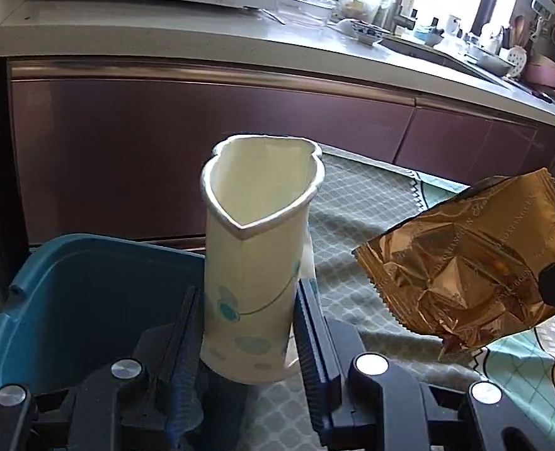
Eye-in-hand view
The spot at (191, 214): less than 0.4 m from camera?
No.

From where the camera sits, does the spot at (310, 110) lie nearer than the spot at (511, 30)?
Yes.

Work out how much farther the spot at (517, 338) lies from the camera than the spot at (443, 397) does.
0.202 m.

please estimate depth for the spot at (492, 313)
0.156 m.

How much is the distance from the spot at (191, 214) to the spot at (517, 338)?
0.539 m.

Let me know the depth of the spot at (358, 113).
0.678 m.

